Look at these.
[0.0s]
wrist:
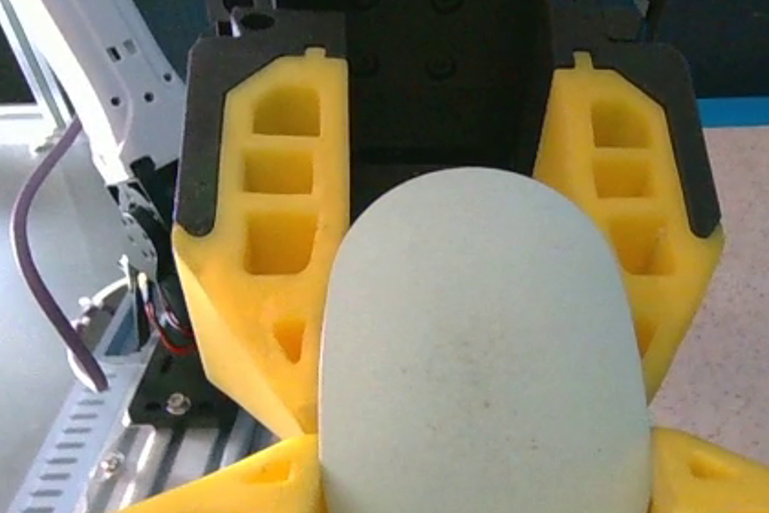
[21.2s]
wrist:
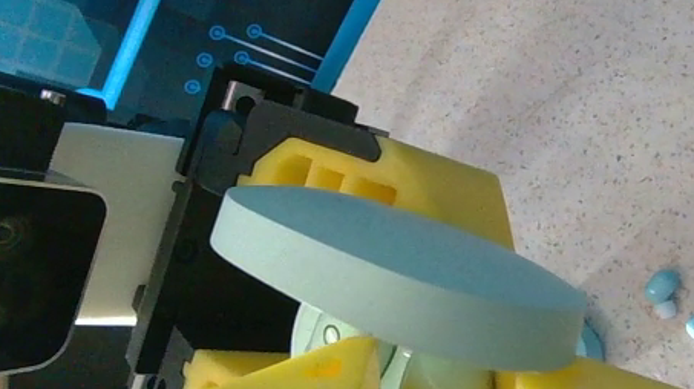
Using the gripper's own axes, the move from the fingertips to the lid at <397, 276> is 0.5 centimeters left, 2.4 centimeters up and 0.8 centimeters back.
